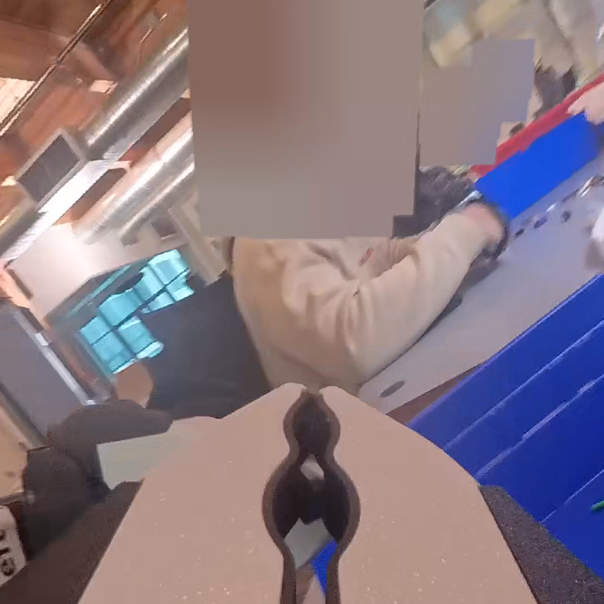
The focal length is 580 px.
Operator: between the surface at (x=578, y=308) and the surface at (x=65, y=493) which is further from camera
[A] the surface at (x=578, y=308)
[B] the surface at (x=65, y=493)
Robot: [A] the surface at (x=578, y=308)
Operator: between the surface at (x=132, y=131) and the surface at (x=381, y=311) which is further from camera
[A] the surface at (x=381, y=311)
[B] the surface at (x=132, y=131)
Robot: [B] the surface at (x=132, y=131)
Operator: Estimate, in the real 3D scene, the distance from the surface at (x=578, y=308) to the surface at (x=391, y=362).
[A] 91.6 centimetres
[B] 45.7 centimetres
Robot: [B] 45.7 centimetres
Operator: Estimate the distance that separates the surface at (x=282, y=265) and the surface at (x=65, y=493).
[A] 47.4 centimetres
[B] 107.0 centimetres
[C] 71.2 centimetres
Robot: [C] 71.2 centimetres
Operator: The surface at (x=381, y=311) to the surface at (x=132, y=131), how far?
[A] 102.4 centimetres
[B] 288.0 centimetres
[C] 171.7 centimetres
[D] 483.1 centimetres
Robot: [D] 483.1 centimetres
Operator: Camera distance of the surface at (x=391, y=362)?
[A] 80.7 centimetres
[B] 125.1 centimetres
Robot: [A] 80.7 centimetres
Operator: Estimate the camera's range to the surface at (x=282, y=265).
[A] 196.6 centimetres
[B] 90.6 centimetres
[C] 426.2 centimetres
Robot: [B] 90.6 centimetres
